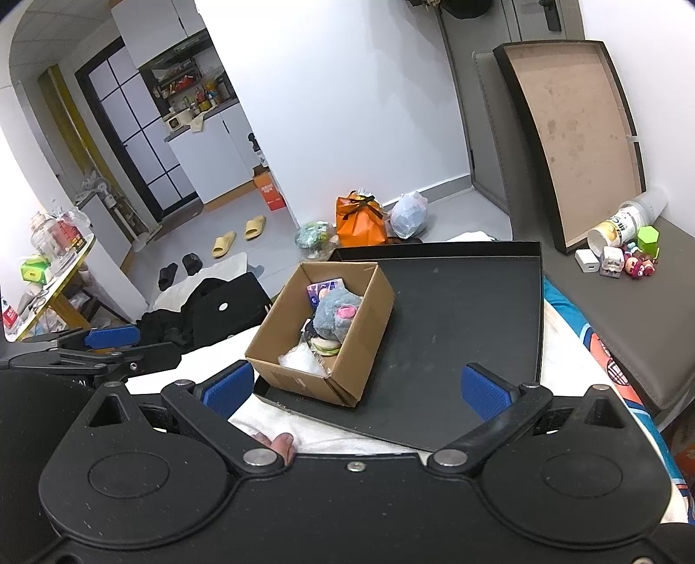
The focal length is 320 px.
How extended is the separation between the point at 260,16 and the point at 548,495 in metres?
1.405

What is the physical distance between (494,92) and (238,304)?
989mm

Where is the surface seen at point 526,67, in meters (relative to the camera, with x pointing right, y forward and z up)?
(0.312, 0.436, 0.402)

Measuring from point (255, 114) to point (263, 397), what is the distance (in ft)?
3.662

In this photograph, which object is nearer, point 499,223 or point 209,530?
point 209,530

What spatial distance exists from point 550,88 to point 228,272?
1.643 m

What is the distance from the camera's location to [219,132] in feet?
6.927

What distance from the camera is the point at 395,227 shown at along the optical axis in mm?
1339

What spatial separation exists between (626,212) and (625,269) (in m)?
0.131

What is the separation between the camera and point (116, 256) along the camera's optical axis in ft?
7.262

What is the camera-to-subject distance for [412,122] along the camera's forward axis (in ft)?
4.295

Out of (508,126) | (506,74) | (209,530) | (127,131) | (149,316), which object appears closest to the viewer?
(209,530)

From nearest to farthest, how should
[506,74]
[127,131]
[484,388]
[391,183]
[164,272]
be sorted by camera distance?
[484,388] < [506,74] < [391,183] < [164,272] < [127,131]

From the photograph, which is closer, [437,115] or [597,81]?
[597,81]

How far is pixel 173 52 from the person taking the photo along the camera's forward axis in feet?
5.629

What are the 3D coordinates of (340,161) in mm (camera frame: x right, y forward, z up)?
(-71, 1352, 545)

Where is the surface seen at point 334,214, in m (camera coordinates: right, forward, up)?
(-0.105, 1.498, 0.333)

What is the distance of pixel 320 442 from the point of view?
41.0 cm

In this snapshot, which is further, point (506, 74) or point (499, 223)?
point (499, 223)

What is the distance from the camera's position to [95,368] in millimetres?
129

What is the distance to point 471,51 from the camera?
969mm

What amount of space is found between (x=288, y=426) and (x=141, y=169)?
313.1 cm

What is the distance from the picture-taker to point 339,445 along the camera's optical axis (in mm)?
398
